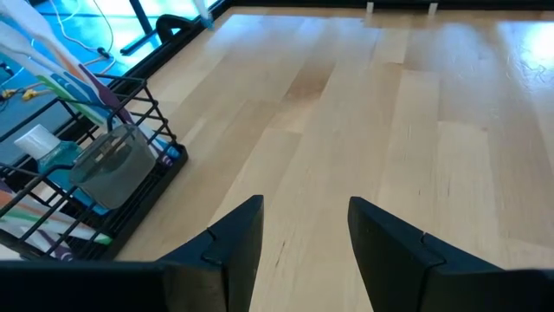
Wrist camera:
Check whether the width of the white cap at (37, 142) is under 1.5 in.
Answer: Yes
The white cap at (37, 142) is how far from the camera? Answer in inches. Tell me briefly.
Answer: Roughly 8.8 in.
